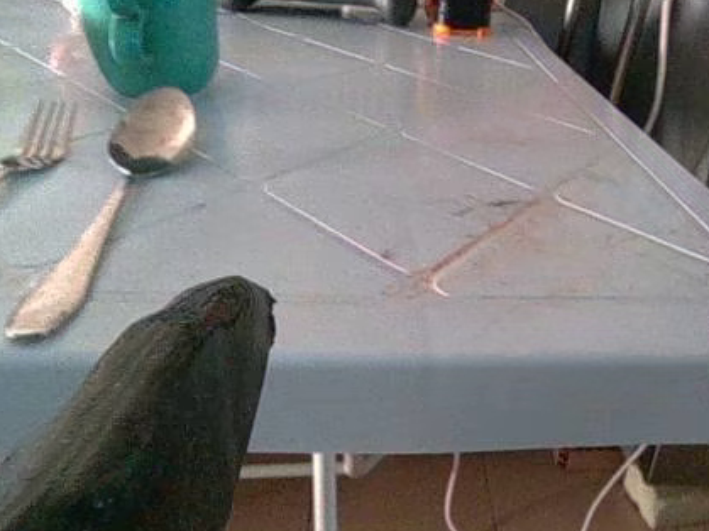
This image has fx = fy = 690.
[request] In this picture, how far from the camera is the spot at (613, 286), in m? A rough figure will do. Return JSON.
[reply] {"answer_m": 0.26}
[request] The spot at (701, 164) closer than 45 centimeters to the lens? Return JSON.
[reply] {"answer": false}
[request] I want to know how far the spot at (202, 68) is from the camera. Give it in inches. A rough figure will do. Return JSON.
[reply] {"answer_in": 17}
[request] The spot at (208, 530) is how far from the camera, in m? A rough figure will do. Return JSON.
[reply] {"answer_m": 0.08}
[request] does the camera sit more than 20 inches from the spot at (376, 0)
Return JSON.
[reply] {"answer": true}
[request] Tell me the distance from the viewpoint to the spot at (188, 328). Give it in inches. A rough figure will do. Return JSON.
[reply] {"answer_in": 3}
